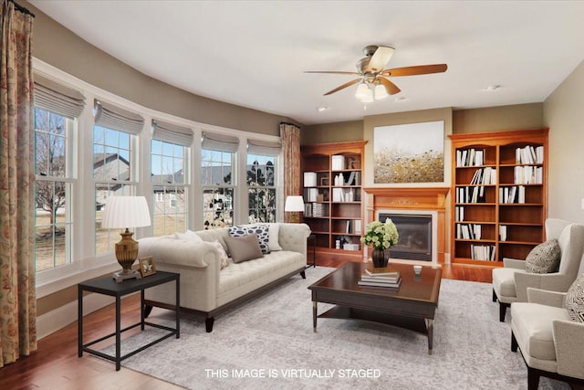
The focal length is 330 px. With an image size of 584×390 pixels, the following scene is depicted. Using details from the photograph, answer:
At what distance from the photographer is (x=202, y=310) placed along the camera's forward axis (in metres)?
3.11

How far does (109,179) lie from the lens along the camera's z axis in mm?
3932

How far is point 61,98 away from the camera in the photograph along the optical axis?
3135 millimetres

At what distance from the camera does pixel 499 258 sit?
19.2ft

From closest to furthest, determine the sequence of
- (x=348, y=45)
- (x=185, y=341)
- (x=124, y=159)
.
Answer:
(x=185, y=341) < (x=348, y=45) < (x=124, y=159)

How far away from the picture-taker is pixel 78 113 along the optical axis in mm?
3350

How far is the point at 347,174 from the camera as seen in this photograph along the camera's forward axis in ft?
23.4

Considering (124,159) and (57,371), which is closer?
(57,371)

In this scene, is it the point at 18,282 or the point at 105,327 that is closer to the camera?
the point at 18,282

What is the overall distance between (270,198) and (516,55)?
4477 mm

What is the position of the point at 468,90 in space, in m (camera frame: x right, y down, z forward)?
(2.65, -1.56, 5.01)

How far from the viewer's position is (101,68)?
367 centimetres

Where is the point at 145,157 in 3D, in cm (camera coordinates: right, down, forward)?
(-192, -49, 439)

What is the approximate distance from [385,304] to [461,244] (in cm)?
414

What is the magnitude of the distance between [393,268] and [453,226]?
2.98m

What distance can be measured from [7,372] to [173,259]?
4.47 ft

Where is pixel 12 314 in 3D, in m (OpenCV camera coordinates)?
(-2.06, 0.88, 2.46)

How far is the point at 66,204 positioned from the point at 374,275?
10.3 ft

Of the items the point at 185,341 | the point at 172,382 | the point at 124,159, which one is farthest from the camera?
the point at 124,159

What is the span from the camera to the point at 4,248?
2424 mm

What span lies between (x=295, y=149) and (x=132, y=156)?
3.39 m

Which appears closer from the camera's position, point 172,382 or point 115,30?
point 172,382

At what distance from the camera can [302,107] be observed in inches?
237
